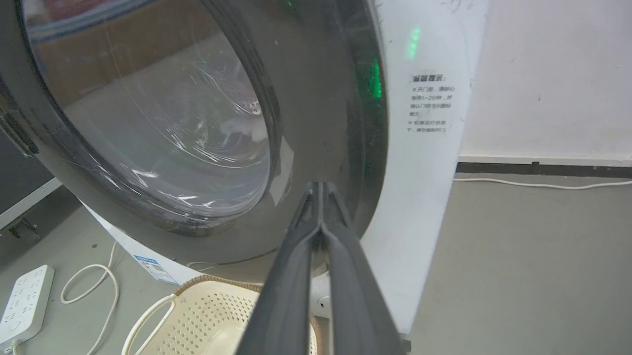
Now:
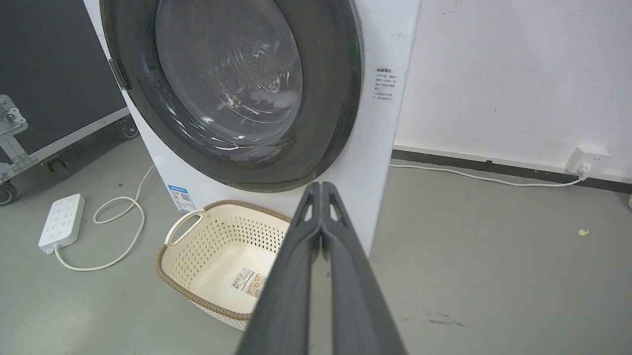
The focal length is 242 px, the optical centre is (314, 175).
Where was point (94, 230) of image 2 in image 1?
[61, 313]
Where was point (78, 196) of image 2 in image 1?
[45, 268]
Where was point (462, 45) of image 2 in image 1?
[490, 22]
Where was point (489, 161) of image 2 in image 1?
[535, 163]
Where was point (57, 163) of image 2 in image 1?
[22, 228]
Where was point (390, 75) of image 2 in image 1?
[440, 86]
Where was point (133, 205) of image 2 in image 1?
[106, 274]
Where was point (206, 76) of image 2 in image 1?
[137, 118]
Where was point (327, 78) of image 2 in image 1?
[316, 110]
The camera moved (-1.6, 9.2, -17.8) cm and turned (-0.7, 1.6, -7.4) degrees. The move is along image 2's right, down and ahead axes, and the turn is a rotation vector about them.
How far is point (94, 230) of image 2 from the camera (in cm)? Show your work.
Same point in image 1: (61, 313)
Lens distortion: too large to triangulate
Estimated depth ≈ 76.5 cm
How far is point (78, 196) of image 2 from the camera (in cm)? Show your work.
Same point in image 1: (45, 268)
Lens distortion: too large to triangulate
Estimated depth ≈ 85.7 cm
